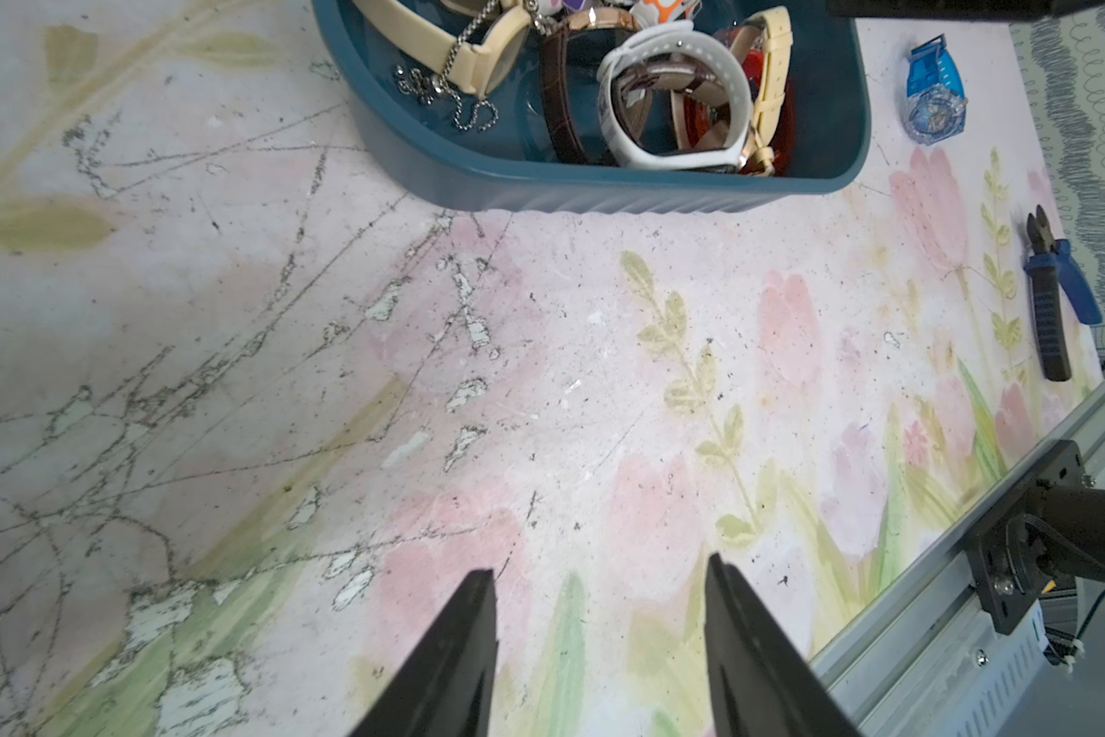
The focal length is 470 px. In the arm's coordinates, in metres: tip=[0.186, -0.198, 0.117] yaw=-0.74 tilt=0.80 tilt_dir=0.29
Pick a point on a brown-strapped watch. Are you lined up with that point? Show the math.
Brown-strapped watch: pixel (595, 18)
Going straight down, the gripper lands at: (476, 514)
Offset right in the picture: about 0.033 m
Offset up in the picture: about 0.194 m
Picture right, in the arm's axes = (cos(yaw), sin(yaw)) = (cos(-0.74), sin(-0.74)) = (0.738, -0.674)
Picture up, in the arm's axes = (-sin(yaw), cos(yaw)) = (0.674, 0.738)
Move = offset right * picture right + offset up * picture up = 0.033 * (0.738, -0.674) + 0.194 * (0.674, 0.738) = (0.155, 0.121) m
Goal = tip + move = (0.186, -0.198) + (0.155, 0.121) = (0.341, -0.077) m
Length of the move = sqrt(0.155^2 + 0.121^2) = 0.197 m
Lined up (within 0.02 m)? 0.197 >= 0.02, so no
